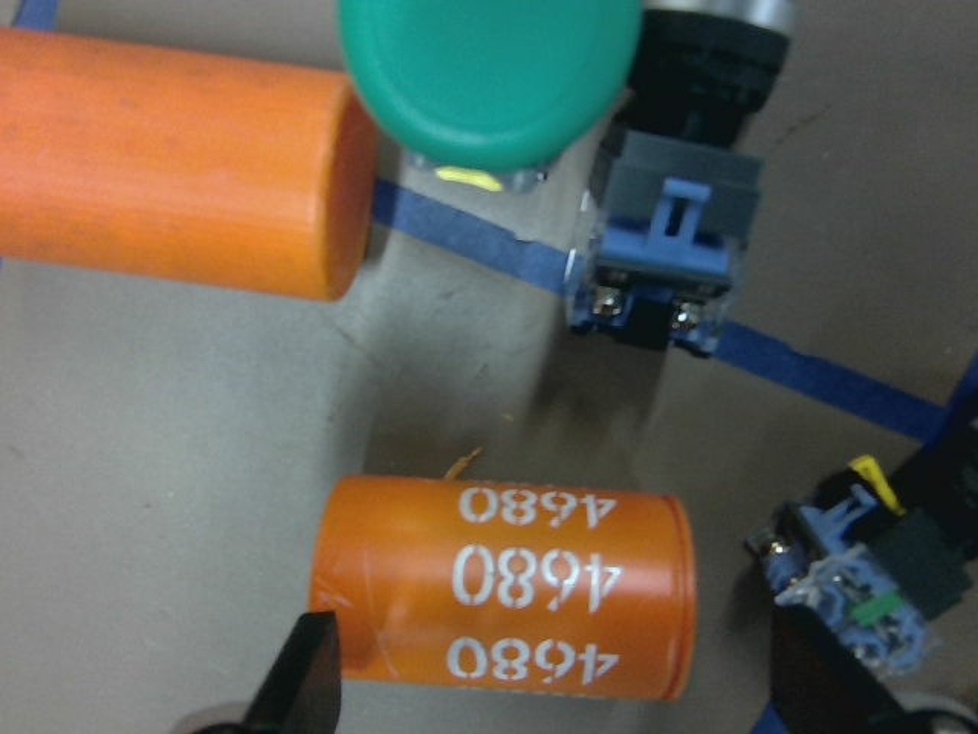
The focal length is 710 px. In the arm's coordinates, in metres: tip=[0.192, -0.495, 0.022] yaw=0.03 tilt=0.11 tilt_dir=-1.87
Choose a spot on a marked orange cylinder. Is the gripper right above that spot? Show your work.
Marked orange cylinder: pixel (505, 589)
Where the gripper would land: (548, 624)
Gap right in the picture ≈ -0.009 m
Gap up in the picture ≈ 0.017 m
Picture right, in the arm's axes = (cos(yaw), sin(yaw)) = (cos(0.03), sin(0.03)) = (1.000, 0.030)
Picture up, in the arm's axes = (-sin(yaw), cos(yaw)) = (-0.030, 1.000)
Move = gap right · picture right + gap up · picture up = -0.009 · (1.000, 0.030) + 0.017 · (-0.030, 1.000) = (-0.010, 0.017) m
New position = tip + move = (0.192, -0.495) + (-0.010, 0.017) = (0.182, -0.478) m
Distance to move = √((-0.010)² + 0.017²) = 0.01972 m
Lined up (within 0.02 m)? 0.01972 < 0.02, so yes
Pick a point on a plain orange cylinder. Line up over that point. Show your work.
Plain orange cylinder: pixel (168, 159)
Where the gripper would land: (548, 624)
Gap right in the picture ≈ -0.067 m
Gap up in the picture ≈ 0.101 m
Picture right, in the arm's axes = (cos(yaw), sin(yaw)) = (cos(0.03), sin(0.03)) = (1.000, 0.030)
Picture up, in the arm's axes = (-sin(yaw), cos(yaw)) = (-0.030, 1.000)
Move = gap right · picture right + gap up · picture up = -0.067 · (1.000, 0.030) + 0.101 · (-0.030, 1.000) = (-0.070, 0.099) m
New position = tip + move = (0.192, -0.495) + (-0.070, 0.099) = (0.122, -0.396) m
Distance to move = √((-0.070)² + 0.099²) = 0.121 m
Already lined up (within 0.02 m)? 0.121 ≥ 0.02, so no
